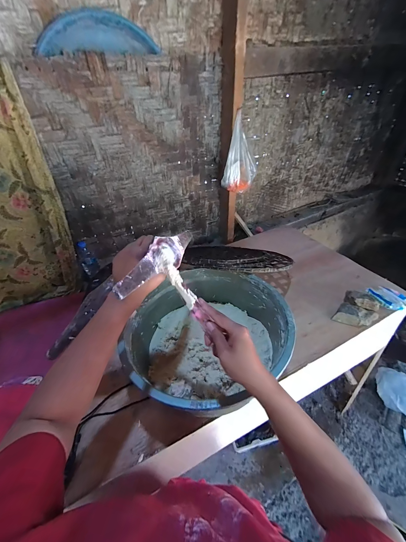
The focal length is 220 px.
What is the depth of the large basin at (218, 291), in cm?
58.6
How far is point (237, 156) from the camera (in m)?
0.907
